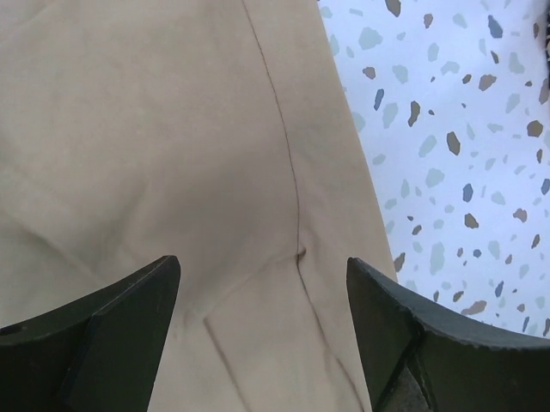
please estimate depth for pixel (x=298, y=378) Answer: 24.9 centimetres
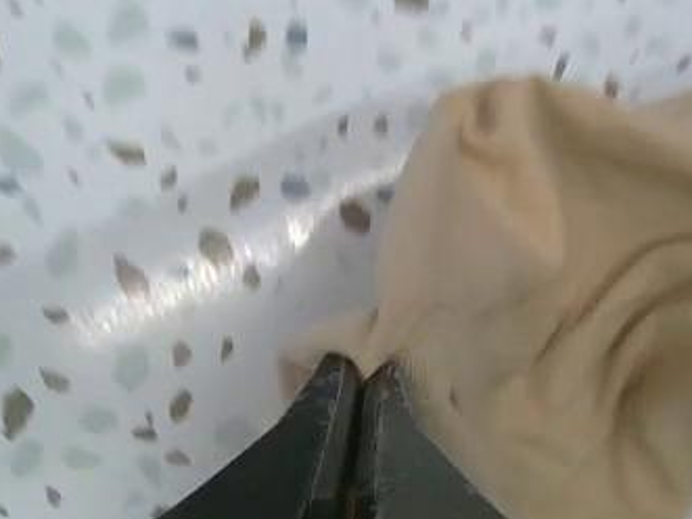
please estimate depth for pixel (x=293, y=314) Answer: 39.4 centimetres
